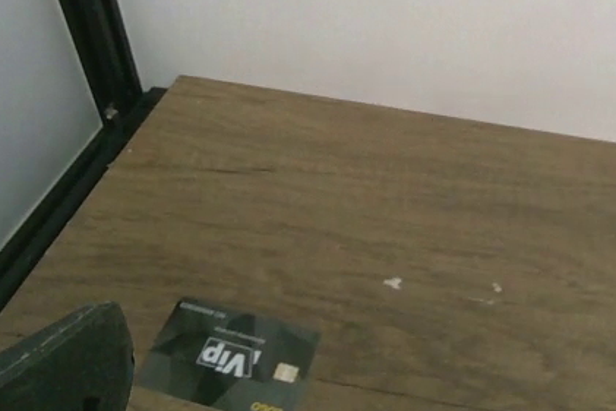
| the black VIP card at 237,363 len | 85 millimeters. |
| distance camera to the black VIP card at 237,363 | 305 millimeters. |
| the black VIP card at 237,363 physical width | 51 millimeters. |
